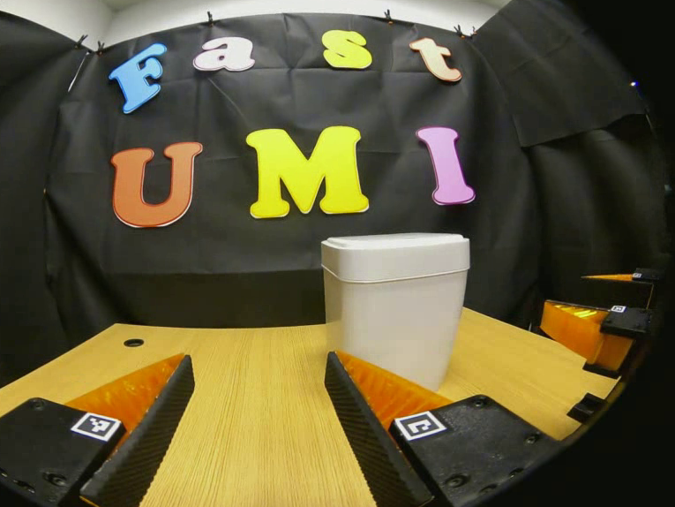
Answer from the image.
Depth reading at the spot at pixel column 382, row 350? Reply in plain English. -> 13.0 inches from the camera.
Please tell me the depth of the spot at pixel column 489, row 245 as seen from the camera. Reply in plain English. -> The spot at pixel column 489, row 245 sits about 33.1 inches away.
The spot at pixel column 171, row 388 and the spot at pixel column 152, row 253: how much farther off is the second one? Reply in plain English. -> The gap is 20.5 inches.
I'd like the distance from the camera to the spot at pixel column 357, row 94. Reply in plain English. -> The camera is 32.1 inches from the spot at pixel column 357, row 94.
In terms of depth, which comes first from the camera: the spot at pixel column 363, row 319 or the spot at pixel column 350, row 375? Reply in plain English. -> That would be the spot at pixel column 350, row 375.
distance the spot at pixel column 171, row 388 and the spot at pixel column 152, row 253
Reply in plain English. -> They're about 26.2 inches apart.
